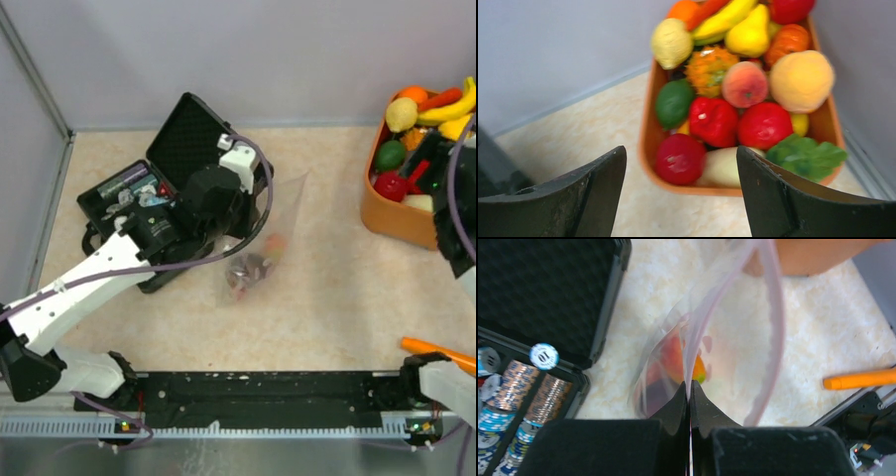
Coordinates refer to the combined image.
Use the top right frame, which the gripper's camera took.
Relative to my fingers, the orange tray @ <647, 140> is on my left.
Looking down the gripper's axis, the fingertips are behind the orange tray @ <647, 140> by 11 cm.
